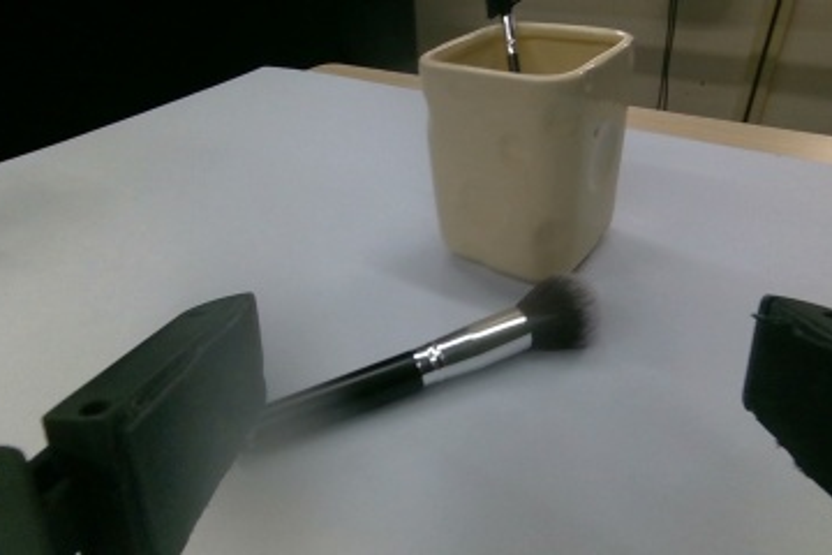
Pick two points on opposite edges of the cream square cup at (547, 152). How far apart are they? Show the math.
Actual size: about 9.4 cm
Edge pixels: (431, 152), (620, 152)
Size in the image = 620 - 431 = 189 px
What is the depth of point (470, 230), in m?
0.262
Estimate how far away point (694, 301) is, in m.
0.245
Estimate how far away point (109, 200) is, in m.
0.384
